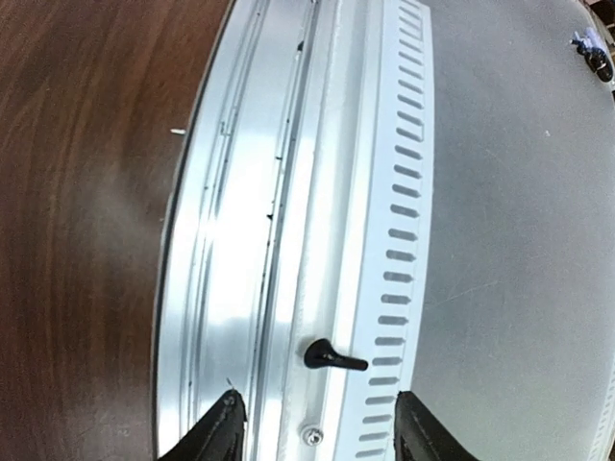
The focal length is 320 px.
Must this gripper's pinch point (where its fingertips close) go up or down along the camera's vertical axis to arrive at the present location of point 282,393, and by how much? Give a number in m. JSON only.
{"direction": "down", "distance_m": 0.018}

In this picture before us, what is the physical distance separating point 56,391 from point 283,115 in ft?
0.56

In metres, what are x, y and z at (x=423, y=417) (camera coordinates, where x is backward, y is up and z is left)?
(-0.074, -0.047, -0.028)

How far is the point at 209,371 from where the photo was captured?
129 millimetres

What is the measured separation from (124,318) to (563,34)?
0.52 m

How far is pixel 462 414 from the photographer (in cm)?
17.0

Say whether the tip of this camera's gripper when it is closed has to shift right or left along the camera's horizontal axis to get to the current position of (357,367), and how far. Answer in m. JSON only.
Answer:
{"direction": "right", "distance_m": 0.018}

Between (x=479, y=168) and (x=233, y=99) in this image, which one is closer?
(x=233, y=99)

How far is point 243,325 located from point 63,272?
85 millimetres

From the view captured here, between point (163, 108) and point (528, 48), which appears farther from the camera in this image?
point (528, 48)

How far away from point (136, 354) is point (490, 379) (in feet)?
0.68

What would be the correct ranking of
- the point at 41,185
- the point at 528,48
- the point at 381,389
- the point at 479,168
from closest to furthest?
the point at 41,185 < the point at 381,389 < the point at 479,168 < the point at 528,48

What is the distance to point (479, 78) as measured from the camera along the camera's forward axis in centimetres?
19.5

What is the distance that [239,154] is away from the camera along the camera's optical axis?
0.459 feet

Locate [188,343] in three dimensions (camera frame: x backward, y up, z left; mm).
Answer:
(-127, -44, 55)

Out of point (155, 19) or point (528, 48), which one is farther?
point (528, 48)

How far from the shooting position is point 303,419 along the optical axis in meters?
0.14

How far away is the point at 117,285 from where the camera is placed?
12.0cm

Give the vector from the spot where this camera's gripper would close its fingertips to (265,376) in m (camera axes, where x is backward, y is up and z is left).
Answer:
(-0.043, -0.009, 0.024)

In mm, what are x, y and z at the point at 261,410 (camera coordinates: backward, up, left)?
(-134, -79, 25)

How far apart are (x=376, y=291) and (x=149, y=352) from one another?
11.0 cm

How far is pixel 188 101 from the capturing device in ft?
0.44

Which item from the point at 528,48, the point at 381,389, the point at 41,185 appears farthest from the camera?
the point at 528,48

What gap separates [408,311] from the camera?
0.16 meters

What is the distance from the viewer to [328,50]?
0.16m

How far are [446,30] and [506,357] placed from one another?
23.7 centimetres

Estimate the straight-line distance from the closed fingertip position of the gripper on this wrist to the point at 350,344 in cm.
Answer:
5.9
